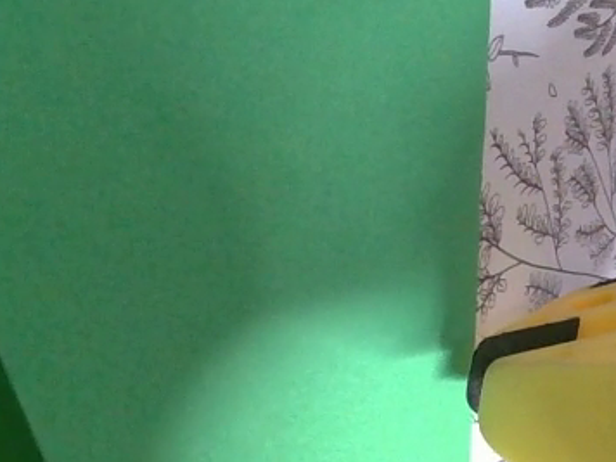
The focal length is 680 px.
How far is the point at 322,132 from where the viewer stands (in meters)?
0.10

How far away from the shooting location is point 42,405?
0.269 feet

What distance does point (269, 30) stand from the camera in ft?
0.32

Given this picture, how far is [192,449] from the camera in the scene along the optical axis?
3.85 inches

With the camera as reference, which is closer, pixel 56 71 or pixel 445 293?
pixel 56 71

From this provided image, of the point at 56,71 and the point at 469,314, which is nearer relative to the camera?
the point at 56,71

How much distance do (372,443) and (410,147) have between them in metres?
0.06

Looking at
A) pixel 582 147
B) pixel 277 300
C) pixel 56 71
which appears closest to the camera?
pixel 56 71

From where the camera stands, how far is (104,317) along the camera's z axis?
86mm

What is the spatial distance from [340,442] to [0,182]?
0.07 meters

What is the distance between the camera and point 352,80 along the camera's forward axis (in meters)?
0.11

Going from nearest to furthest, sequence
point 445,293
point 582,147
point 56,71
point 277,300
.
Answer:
point 56,71, point 277,300, point 445,293, point 582,147

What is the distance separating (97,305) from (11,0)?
3.4cm

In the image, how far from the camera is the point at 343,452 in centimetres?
11.9

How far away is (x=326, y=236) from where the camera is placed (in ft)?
0.36

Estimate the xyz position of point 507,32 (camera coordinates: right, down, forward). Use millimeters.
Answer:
(41, -40, 136)

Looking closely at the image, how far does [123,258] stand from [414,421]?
7.2cm

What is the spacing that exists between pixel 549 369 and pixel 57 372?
73 millimetres

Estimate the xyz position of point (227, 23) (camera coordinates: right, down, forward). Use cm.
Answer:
(-1.0, -2.7, 9.2)

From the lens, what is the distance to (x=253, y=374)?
10.3 centimetres

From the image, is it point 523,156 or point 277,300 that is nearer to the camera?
point 277,300

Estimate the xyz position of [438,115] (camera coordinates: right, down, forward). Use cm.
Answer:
(2.4, -2.1, 12.4)
